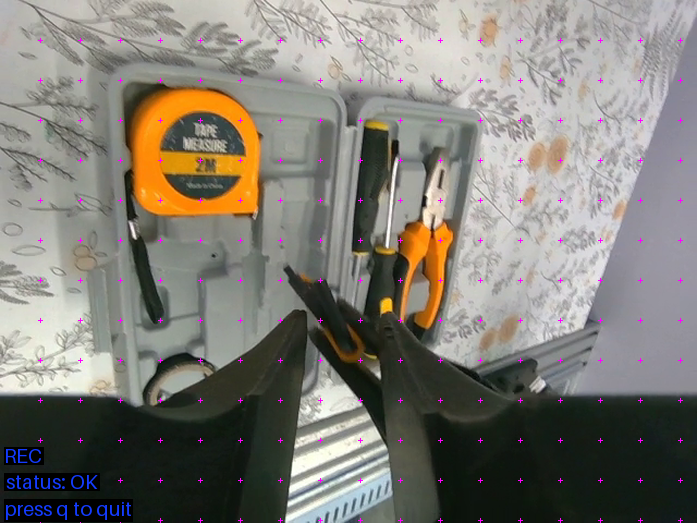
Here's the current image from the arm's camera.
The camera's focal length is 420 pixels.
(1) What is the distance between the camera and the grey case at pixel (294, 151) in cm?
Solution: 24.7
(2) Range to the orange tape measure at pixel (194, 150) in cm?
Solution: 19.1
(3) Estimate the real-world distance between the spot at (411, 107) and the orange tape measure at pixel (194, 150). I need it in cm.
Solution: 13.8
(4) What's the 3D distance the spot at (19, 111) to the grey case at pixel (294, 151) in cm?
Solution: 12.8
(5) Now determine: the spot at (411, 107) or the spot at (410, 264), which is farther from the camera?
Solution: spot at (410, 264)
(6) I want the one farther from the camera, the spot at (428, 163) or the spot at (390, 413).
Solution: spot at (428, 163)
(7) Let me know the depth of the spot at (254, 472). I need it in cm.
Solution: 8.1
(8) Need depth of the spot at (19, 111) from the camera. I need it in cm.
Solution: 17.0
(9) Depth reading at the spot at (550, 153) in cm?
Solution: 42.8
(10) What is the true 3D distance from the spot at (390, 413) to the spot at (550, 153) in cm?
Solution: 38.8
